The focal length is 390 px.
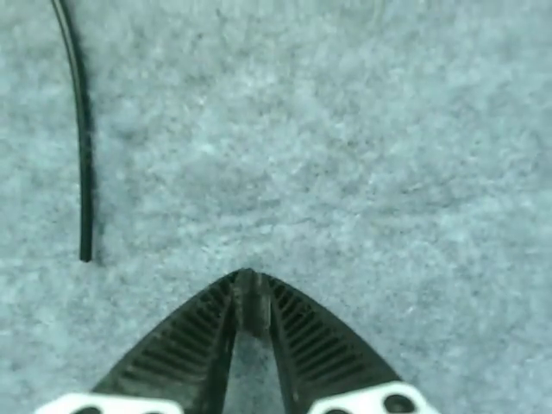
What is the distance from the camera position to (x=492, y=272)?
114mm

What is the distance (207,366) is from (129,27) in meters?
0.09

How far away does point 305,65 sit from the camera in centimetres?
11.1

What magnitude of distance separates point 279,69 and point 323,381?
0.08 metres

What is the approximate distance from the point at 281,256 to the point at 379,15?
74 mm

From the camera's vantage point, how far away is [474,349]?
0.12m

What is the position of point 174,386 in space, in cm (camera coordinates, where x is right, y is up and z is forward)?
(-2.2, -3.6, 7.8)

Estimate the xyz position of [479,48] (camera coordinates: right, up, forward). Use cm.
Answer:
(5.4, 4.4, 10.9)

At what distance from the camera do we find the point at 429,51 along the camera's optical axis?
10.9cm

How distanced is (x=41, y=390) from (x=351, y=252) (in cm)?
10.7

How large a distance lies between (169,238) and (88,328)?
1.51 inches

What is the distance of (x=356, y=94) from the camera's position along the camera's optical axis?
11.1cm

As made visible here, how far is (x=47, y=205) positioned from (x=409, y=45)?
0.379ft

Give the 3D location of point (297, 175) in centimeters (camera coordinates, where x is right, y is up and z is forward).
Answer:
(0.3, 0.9, 11.4)

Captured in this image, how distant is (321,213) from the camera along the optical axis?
4.51 inches

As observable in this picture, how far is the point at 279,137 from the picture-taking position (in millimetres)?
113

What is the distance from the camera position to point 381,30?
0.11 m

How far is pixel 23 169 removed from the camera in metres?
0.12
